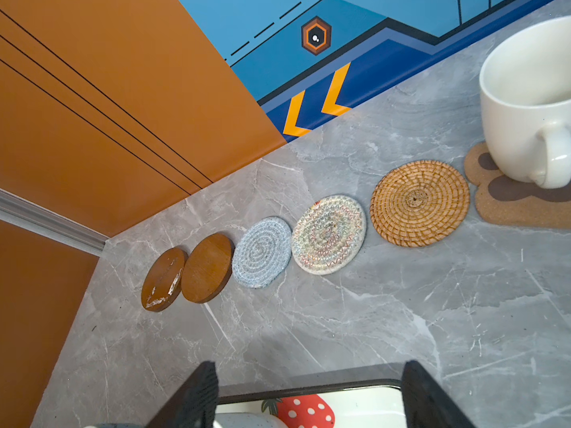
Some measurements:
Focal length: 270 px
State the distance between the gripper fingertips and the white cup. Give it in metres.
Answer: The fingertips are 0.296 m from the white cup.
